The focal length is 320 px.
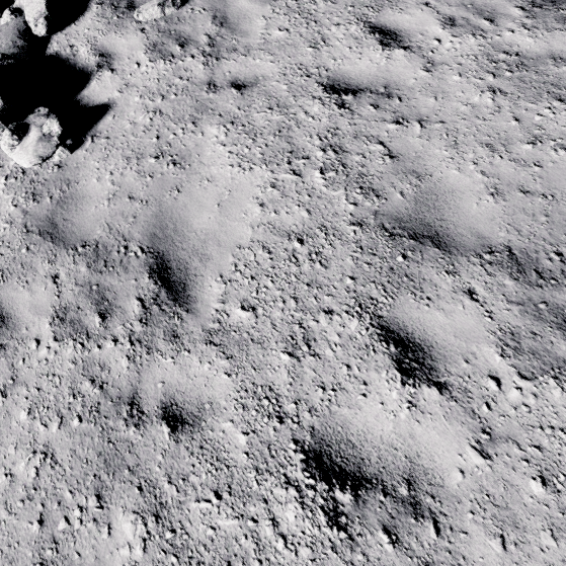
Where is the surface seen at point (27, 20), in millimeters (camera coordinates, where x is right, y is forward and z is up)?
(-4138, 5142, 4240)

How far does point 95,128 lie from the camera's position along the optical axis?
14.4 ft

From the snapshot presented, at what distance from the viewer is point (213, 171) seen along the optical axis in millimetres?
3817

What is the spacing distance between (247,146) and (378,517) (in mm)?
3807

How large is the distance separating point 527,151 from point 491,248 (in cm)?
124

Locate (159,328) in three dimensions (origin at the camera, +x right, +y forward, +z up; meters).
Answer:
(-1.21, 3.09, -0.44)

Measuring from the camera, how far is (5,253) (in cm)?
366

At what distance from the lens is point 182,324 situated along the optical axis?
3063mm

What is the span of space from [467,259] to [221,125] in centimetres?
323

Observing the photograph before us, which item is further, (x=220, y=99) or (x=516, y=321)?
(x=220, y=99)

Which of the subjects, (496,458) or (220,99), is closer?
(496,458)

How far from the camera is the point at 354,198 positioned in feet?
11.1

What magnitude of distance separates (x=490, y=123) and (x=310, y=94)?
2.06 meters

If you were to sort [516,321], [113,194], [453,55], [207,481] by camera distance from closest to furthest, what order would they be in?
[207,481], [516,321], [113,194], [453,55]

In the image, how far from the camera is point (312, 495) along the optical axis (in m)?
2.34

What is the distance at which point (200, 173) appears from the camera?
3835 mm

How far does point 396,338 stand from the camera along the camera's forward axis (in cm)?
271

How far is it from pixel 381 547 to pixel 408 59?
5076 millimetres

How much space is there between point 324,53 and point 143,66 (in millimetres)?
2646

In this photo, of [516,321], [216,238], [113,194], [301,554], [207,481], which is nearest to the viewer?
[301,554]

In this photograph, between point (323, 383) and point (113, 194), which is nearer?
point (323, 383)

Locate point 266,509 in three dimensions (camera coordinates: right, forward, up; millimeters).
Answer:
(-124, 2341, -1667)

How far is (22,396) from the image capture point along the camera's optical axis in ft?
9.64
